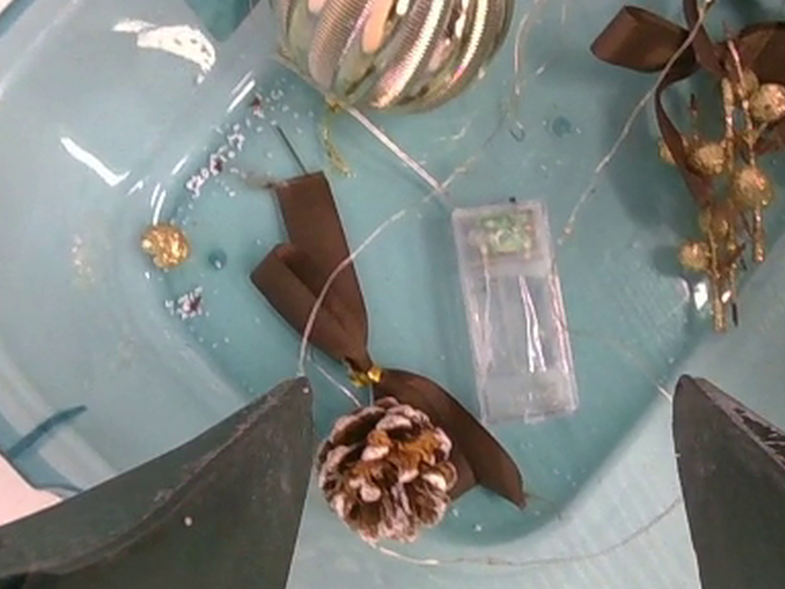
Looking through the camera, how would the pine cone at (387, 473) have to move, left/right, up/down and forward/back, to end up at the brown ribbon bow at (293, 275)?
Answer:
1.4 inches to the left; 2.5 inches up; 0.8 inches forward.
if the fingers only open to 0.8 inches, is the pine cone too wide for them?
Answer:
Yes.
